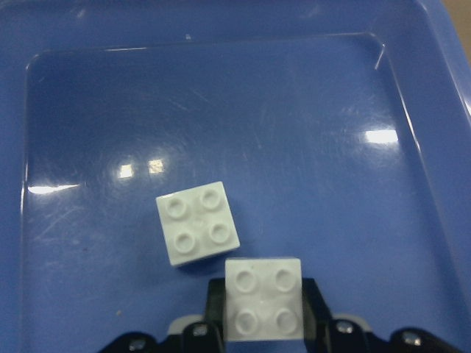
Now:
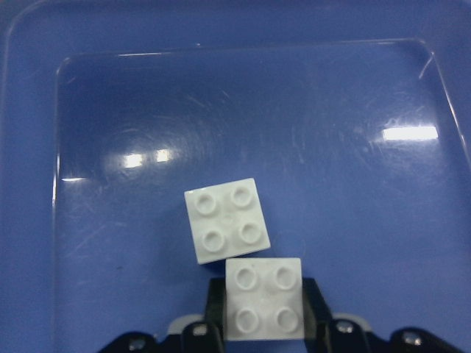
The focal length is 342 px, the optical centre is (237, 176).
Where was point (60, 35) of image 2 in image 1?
[29, 33]
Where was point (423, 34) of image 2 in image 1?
[374, 29]
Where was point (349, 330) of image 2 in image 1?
on the gripper
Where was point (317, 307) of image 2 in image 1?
on the gripper
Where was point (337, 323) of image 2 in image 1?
on the gripper
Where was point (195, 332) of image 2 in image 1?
on the gripper
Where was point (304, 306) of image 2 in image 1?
on the gripper
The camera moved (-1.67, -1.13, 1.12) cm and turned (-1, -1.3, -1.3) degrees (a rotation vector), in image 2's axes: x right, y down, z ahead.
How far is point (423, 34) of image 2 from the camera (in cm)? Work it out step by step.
In image 1: (374, 29)
Lens distortion: small
Corrected for the turn = (374, 29) rotated by (1, 1.3, 1.3) degrees = (388, 24)
Shift in x = 388 - 423 = -35 px
Pixels from centre = 388 - 237 = 151 px
Depth = (focal length * move right - pixels from centre * move ahead) / shift = (342 * (-1.67) - 151 * 1.12) / (-35) = (-571.14 - 169.12) / (-35) = -740.26 / (-35) = 21.2 cm
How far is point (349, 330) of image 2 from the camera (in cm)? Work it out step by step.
In image 1: it moves with the camera, so can't triangulate
Depth by eye ~ 11.1 cm
